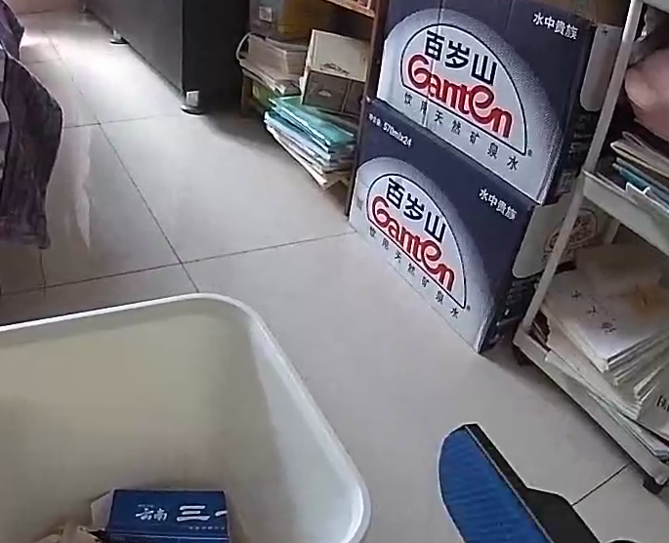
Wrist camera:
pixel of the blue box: 172,524
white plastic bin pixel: 325,471
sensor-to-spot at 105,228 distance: 0.94m
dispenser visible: No
